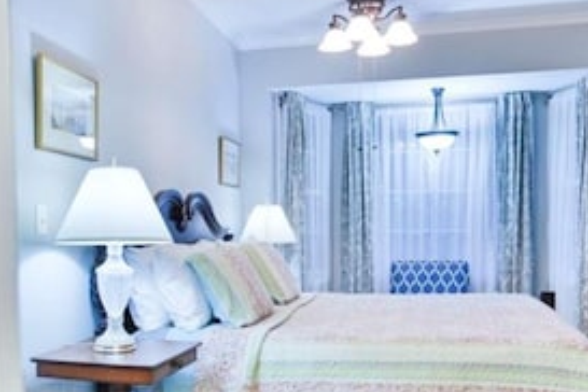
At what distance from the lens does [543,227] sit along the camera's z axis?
19.1 feet

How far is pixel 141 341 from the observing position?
2.77m

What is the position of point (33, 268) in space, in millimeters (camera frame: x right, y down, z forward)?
(-1011, 280, 2543)

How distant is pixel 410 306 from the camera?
3833 millimetres

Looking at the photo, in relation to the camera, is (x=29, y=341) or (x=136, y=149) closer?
(x=29, y=341)

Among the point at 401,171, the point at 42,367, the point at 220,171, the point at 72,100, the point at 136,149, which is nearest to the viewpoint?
the point at 42,367

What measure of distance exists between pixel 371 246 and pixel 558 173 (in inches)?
63.2

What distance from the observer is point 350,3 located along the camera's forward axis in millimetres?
4018

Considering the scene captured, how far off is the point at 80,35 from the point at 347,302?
7.02 ft

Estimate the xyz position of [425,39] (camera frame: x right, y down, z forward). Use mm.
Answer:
(963, -1143, 5299)

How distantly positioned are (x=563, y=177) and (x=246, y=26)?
277 centimetres

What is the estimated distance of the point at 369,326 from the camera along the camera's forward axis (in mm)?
3081

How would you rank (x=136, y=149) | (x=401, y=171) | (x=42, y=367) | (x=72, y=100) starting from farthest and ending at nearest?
(x=401, y=171) > (x=136, y=149) > (x=72, y=100) > (x=42, y=367)

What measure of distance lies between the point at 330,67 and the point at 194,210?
192cm

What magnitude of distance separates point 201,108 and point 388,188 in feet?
7.09

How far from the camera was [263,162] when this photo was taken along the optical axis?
5578mm

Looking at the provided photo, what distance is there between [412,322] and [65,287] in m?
1.61

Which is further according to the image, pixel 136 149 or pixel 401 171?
pixel 401 171

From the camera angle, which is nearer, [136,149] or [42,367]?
[42,367]

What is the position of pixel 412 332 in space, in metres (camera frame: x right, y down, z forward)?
(0.50, 0.59, 2.91)

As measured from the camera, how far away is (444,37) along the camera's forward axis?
529cm

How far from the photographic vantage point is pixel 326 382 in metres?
2.69

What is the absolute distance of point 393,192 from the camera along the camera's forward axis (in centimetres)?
617
